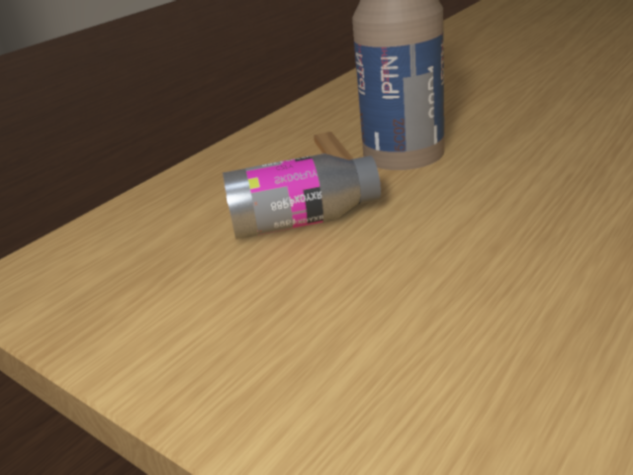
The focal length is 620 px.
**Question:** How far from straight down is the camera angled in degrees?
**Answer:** 60

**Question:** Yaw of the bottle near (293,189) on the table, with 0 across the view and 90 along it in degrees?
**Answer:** 11

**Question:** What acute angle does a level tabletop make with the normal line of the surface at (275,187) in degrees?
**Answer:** 42

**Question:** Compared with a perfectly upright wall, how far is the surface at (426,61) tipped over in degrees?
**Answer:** 0

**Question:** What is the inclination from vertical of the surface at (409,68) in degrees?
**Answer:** 0

